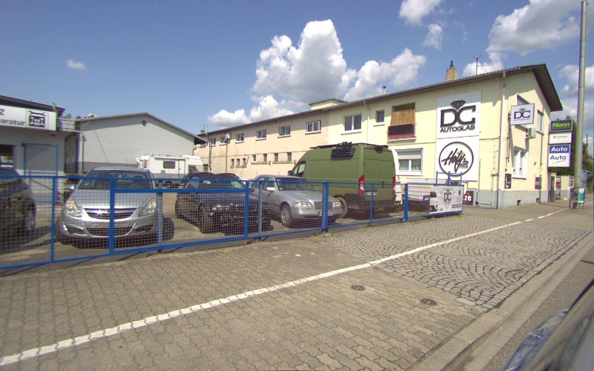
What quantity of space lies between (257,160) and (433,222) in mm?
26389

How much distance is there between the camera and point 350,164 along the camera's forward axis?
34.4 feet

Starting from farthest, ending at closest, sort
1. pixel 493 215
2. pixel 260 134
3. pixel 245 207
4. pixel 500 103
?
1. pixel 260 134
2. pixel 500 103
3. pixel 493 215
4. pixel 245 207

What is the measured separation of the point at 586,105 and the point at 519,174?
5.66 m

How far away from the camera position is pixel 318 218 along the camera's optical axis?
8.15 metres

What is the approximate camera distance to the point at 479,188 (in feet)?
57.9

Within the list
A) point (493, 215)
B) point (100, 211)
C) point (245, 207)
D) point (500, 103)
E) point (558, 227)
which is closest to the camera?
point (100, 211)

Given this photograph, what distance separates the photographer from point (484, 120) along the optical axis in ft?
57.4

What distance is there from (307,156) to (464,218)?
6475 millimetres

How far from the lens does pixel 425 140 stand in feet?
65.8

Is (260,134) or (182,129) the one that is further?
(260,134)

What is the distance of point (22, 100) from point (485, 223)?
77.8m

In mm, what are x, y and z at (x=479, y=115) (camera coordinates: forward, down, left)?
(17618, -3661, -10731)

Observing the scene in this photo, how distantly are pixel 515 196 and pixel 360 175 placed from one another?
42.9 feet

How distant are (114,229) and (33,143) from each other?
9610 millimetres

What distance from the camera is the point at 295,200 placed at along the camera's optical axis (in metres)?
8.44

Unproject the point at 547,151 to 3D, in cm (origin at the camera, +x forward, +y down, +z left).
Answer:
(2257, -215, -1868)

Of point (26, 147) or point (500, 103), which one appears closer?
point (26, 147)

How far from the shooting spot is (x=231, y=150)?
39.6 meters

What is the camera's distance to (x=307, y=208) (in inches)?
321

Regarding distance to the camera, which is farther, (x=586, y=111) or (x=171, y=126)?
(x=171, y=126)

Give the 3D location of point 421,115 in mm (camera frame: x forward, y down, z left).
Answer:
(20305, -4259, -8501)

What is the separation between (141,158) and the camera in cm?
2649
